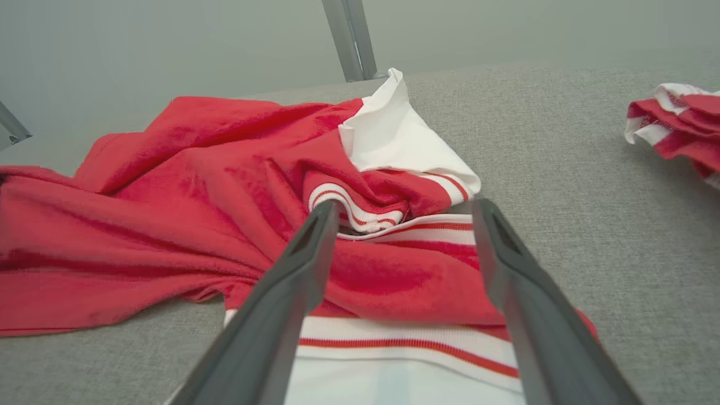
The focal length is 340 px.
* **closer one (the metal post at pixel <341, 5>, the garment at pixel <158, 211>):** garment
* **the surface at <435, 246> z distance from camera (cm):** 17
* **sensor-to-surface at <297, 197> distance (cm):** 19
* **viewer distance to the surface at <670, 122> (cm):** 16
* **straight-line distance the metal post at pixel <341, 5> to the garment at pixel <158, 211> (cm):** 55
* **Euclidean the surface at <147, 404>–the surface at <670, 122> (cm):** 29
* **depth reading for the surface at <146, 171> (cm):** 29
